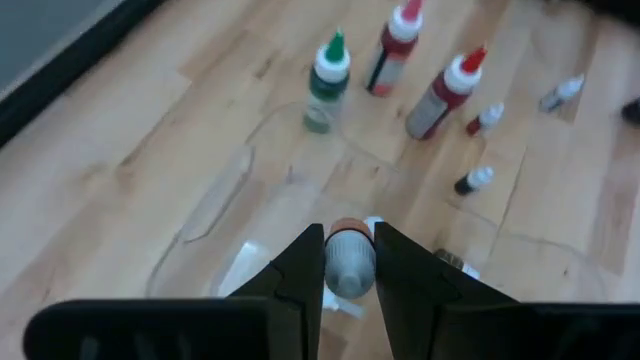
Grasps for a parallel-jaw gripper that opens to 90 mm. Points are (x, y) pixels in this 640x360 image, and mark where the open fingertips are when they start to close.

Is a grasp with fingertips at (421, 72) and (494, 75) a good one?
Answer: Yes

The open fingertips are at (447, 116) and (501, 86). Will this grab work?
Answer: No

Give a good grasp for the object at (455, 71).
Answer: [[434, 70], [483, 84]]

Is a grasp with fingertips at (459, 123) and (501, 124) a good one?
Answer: Yes

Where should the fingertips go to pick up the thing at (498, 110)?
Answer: [[468, 111], [493, 137]]

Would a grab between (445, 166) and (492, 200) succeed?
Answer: Yes

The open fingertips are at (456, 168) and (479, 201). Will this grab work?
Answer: Yes

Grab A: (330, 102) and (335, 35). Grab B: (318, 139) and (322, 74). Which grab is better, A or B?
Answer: A

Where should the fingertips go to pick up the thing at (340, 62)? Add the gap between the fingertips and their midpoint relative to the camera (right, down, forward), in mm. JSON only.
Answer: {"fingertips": [[294, 62], [367, 75]], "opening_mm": 61, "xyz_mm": [7, -93, 263]}

